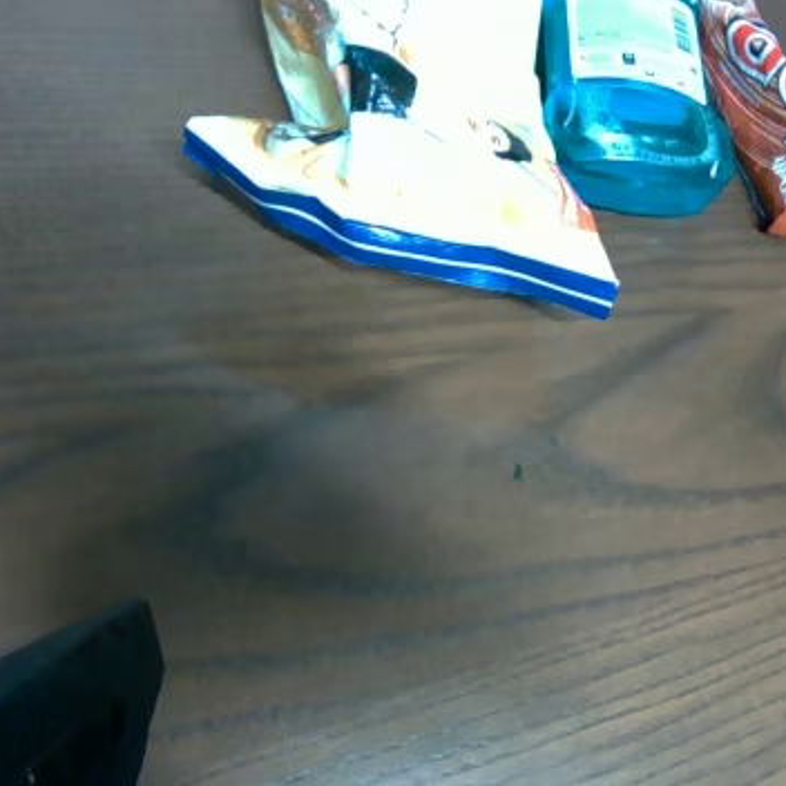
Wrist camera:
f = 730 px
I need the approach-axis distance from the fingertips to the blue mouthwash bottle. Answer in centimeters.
About 21.5 cm.
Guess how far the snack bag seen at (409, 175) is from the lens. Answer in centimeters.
About 22.1 cm.
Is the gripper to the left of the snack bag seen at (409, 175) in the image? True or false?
False.
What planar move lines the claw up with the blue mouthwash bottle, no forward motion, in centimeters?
5.1 cm to the right, then 4.0 cm up.
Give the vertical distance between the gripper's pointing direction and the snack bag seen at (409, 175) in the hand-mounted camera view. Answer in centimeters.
3.3 cm up.
